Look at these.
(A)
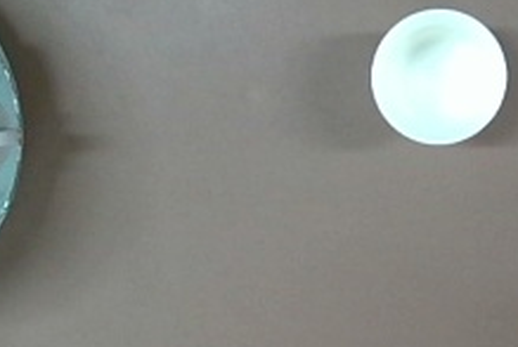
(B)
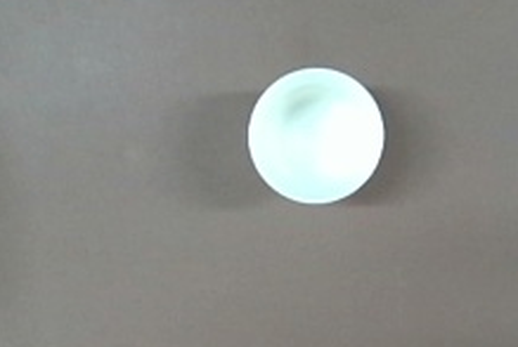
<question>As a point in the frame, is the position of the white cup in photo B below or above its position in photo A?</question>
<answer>below</answer>
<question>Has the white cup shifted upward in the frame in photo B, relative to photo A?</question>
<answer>no</answer>
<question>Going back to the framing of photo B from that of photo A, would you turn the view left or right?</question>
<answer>right</answer>
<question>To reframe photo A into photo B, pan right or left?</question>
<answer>right</answer>
